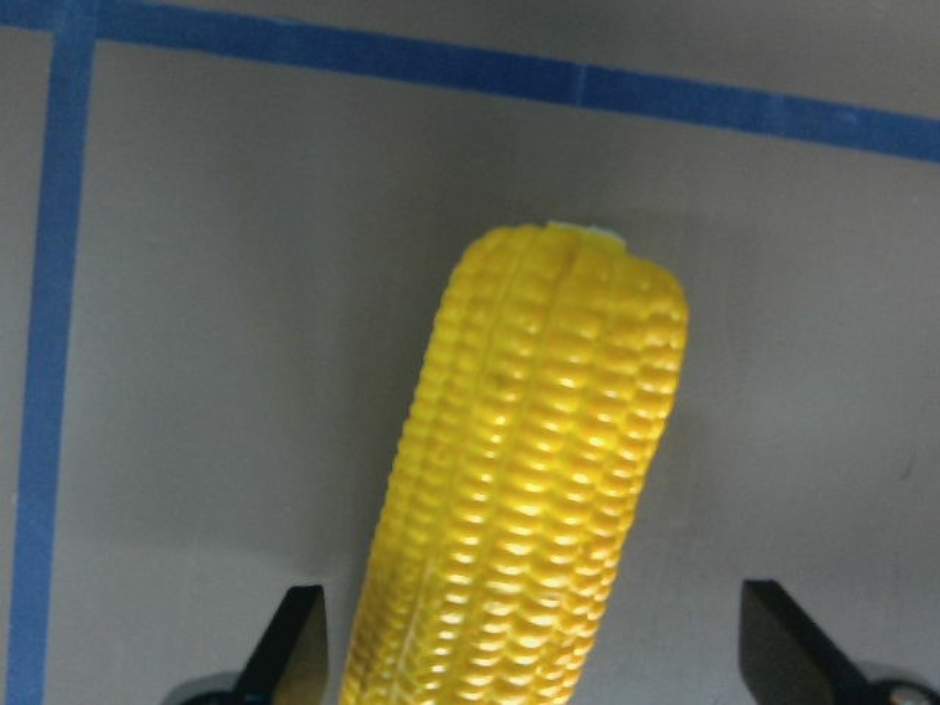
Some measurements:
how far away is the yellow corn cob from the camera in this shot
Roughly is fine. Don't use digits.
five inches

